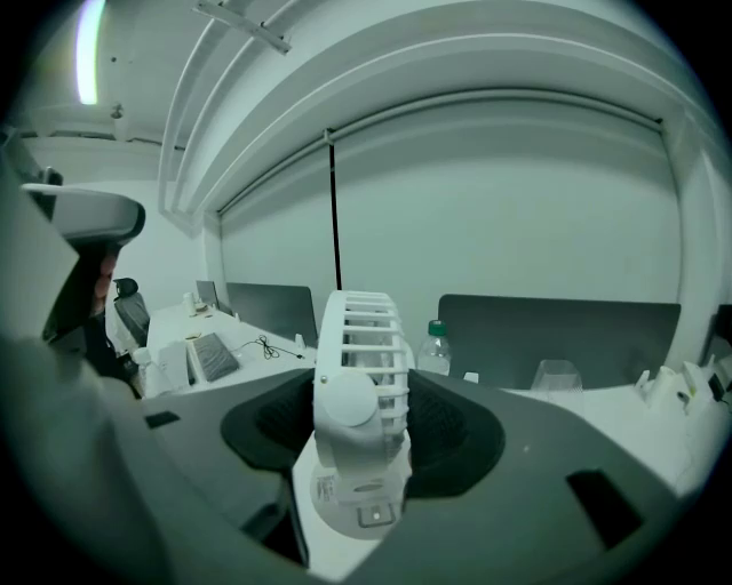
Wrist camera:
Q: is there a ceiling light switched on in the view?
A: yes, it's on
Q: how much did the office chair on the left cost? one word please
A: unknown
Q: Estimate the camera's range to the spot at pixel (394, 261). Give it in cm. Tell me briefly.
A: Estimated at 69.3 cm.
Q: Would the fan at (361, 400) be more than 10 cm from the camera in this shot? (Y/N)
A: N.
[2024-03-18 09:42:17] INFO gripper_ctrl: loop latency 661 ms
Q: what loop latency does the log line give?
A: the log gives a loop latency of 661 ms.
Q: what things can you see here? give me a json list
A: ["fan", "bottle", "clear cup", "desk", "office chair", "black cable", "dark panels", "ceiling light", "pipes"]
